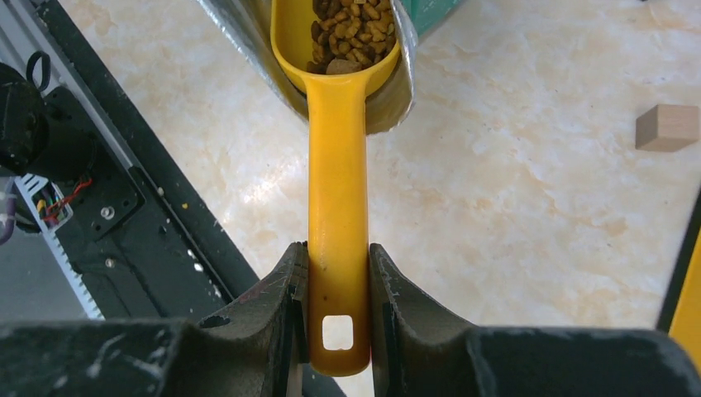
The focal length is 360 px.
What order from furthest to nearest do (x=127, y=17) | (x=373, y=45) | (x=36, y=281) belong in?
(x=127, y=17) → (x=36, y=281) → (x=373, y=45)

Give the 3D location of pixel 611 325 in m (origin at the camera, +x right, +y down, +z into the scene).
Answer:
(0.218, 0.104, 0.295)

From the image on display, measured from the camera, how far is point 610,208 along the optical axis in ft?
1.03

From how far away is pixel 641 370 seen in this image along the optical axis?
31 mm

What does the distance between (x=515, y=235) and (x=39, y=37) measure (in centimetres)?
62.6

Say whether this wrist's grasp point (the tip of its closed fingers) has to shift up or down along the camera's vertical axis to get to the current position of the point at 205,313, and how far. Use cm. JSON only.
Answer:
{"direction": "down", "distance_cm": 9.1}

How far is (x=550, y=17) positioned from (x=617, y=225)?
213 millimetres

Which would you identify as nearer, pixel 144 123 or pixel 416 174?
pixel 416 174

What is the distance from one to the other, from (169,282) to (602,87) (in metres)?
0.47

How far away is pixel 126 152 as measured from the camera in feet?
1.35

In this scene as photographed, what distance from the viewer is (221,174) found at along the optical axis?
15.08 inches

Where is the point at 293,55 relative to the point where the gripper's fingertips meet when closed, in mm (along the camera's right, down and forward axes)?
(-21, -84, 8)

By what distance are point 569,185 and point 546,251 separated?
0.06 metres

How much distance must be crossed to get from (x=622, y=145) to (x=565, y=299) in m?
0.15

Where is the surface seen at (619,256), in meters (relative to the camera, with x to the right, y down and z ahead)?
(0.231, 0.048, 0.304)

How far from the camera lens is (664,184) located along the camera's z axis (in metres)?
0.31

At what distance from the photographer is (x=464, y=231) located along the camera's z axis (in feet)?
1.08

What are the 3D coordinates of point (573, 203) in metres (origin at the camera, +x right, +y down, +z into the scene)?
(0.200, 0.003, 0.319)

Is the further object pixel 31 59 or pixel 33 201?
pixel 31 59

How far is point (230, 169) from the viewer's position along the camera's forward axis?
0.38 m

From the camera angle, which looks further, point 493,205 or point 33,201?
point 33,201

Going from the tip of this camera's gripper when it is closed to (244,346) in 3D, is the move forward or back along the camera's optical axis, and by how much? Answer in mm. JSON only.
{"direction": "back", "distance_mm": 102}

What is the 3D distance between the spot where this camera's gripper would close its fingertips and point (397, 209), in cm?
20.2

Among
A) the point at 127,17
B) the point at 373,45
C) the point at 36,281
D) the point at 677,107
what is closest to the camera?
the point at 373,45

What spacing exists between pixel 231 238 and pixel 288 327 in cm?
30.8

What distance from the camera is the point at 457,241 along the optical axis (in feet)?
1.08

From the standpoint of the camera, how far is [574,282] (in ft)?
1.01
